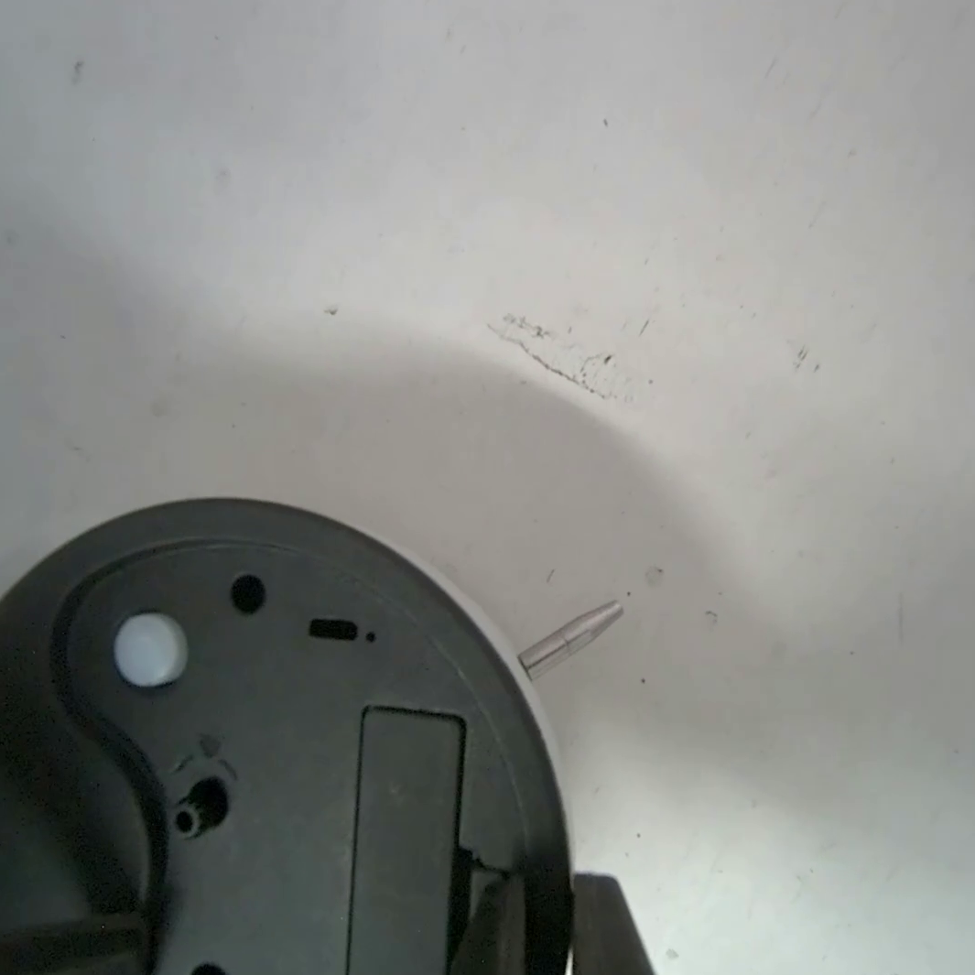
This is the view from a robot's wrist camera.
If the gripper were to line up with the closed battery cover at pixel (406, 881), would it shift left or right?
Answer: Left
the depth at the closed battery cover at pixel (406, 881)? [centimetres] No need to be exact. Write numbers in words.
Answer: Ten centimetres
